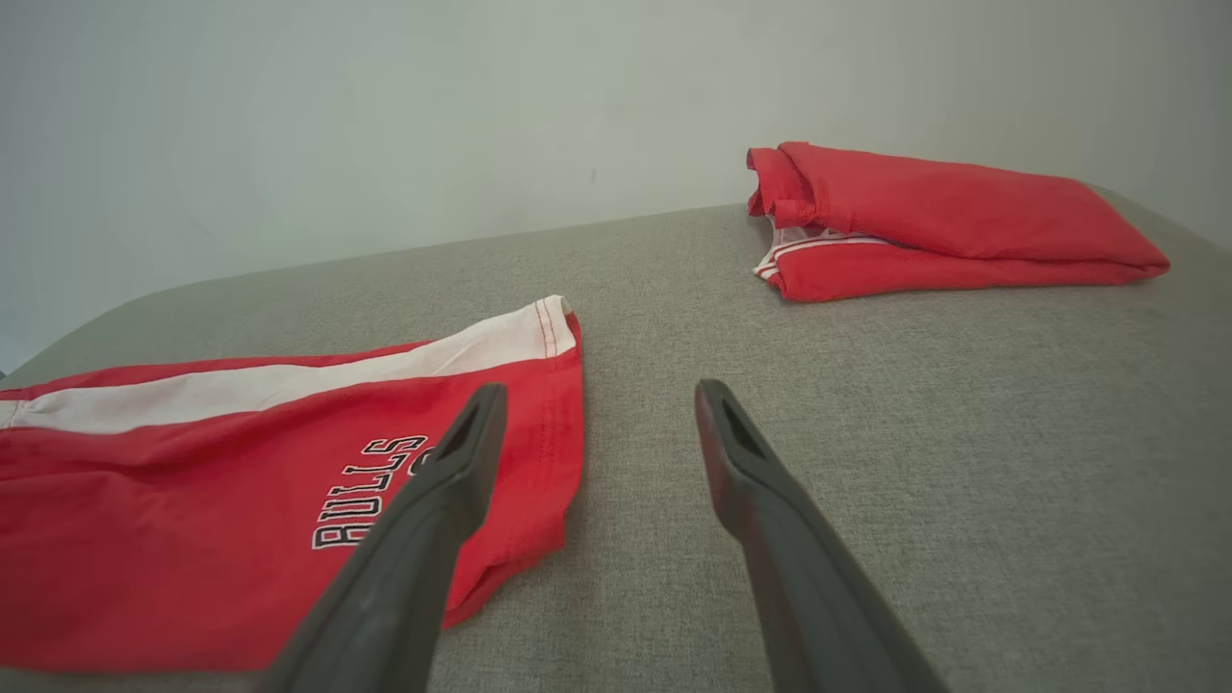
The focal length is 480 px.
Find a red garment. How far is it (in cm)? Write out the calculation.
Pixel: (943, 218)
Edge pixels: (773, 223), (1109, 204)
Size in pixels = sqrt((1109 - 773)**2 + (223 - 204)**2) = 337 px
Real size ~ 19.1 cm
Distance = focal length * real size / size in pixels = 480 * 19.1 / 337 = 27.2 cm
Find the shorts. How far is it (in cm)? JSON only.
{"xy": [192, 509], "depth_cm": 18.4}
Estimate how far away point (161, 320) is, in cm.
37.9
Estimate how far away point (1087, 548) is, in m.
0.14
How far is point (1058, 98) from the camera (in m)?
0.45
